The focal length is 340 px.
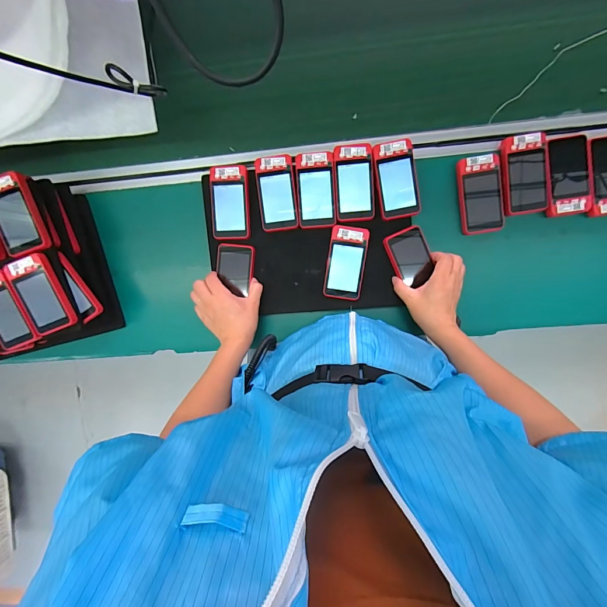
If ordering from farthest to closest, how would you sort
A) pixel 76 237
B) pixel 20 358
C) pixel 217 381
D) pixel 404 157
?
pixel 20 358, pixel 76 237, pixel 404 157, pixel 217 381

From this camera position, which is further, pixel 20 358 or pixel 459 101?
pixel 20 358

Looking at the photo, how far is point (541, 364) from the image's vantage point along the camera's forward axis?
180.4 cm

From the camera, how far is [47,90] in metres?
0.40

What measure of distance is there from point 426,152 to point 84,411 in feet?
5.55

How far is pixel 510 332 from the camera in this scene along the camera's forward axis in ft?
6.13

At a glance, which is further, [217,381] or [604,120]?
[604,120]

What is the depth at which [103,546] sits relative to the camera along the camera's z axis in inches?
7.43

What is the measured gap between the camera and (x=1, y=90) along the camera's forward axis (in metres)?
0.43

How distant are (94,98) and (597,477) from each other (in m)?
0.69

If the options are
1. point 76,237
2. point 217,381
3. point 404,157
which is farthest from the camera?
point 76,237

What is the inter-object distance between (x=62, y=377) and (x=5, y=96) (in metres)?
1.37

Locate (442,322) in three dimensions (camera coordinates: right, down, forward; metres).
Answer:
(0.207, 0.028, 0.506)

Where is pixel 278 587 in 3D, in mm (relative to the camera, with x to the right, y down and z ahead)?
(-9, 105, 126)

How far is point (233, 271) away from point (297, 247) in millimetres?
118

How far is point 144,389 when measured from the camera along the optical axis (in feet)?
5.55

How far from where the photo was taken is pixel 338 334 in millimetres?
419

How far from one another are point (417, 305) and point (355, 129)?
12.44 inches

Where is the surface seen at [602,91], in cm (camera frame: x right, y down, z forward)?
(47.1, -33.4, 53.7)

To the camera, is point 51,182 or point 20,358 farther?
point 20,358

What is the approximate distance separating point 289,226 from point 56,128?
35.5cm

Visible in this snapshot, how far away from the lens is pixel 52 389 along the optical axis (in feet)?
4.90

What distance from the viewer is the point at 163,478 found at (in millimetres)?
230
